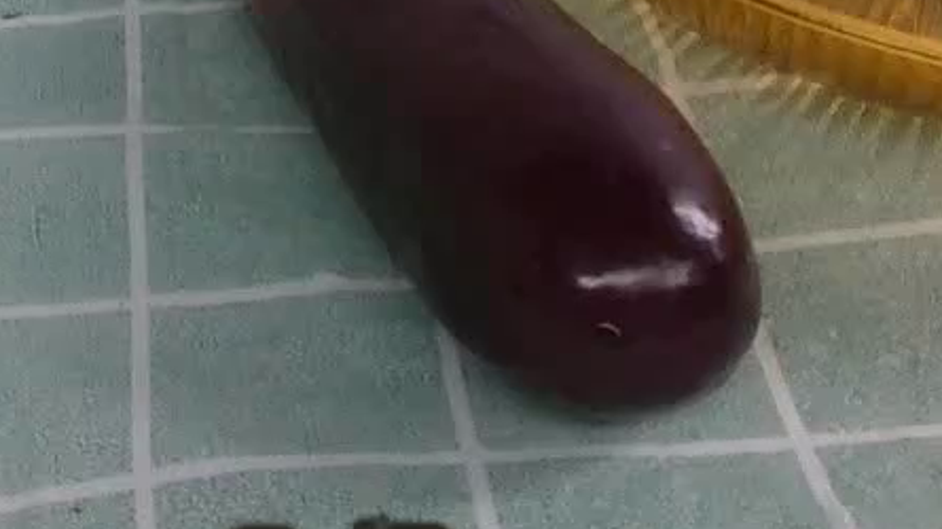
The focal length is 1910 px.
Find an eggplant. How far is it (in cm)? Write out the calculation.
Pixel: (526, 163)
Edges: (362, 209), (590, 33)
Apparent size = √((590 − 362)² + (209 − 33)²) = 288 px
True size ≈ 4.2 cm
Distance = focal length × true size / apparent size = 1910 × 4.2 / 288 = 27.9 cm
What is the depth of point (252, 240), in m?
0.31
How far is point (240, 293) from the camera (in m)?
0.30
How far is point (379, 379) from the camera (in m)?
0.28
